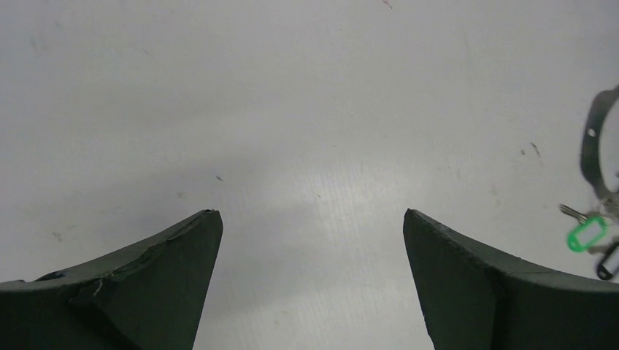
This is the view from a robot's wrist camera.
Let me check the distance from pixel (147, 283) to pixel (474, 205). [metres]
0.296 meters
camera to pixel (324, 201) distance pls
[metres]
0.289 meters
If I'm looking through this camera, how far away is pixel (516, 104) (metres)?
0.321 meters
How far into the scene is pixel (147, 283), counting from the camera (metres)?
0.086 meters
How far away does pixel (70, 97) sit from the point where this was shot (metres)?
0.276 meters
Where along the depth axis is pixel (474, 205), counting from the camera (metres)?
0.304 meters
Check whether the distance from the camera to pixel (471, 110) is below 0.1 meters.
no
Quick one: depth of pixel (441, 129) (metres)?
0.309 meters
